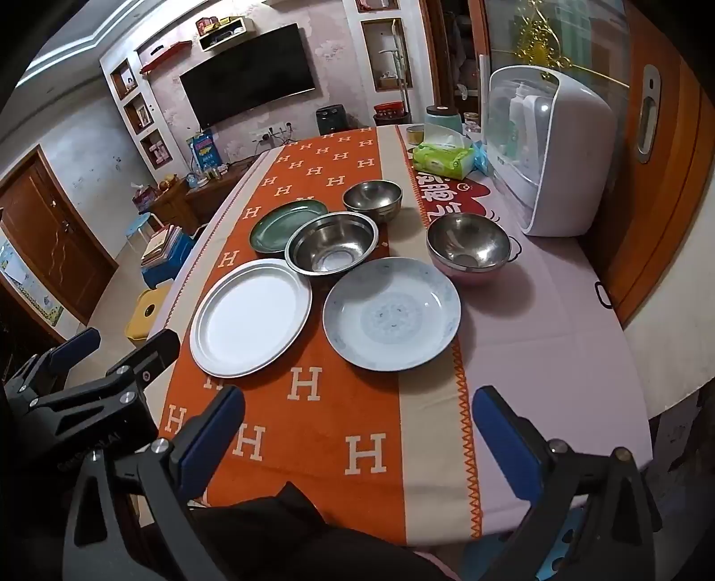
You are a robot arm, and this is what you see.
The surface at [225, 320] vs the surface at [264, 487]: is the first one nearer the camera? (Y/N) N
From where the camera stands, is the surface at [361, 505] or the surface at [243, 334] closer? the surface at [361, 505]
As seen in the photo, which lies farther from the camera: the surface at [514, 504] or the surface at [143, 368]? the surface at [514, 504]
What's the camera's distance to the surface at [181, 455], in inches? 2.5 inches
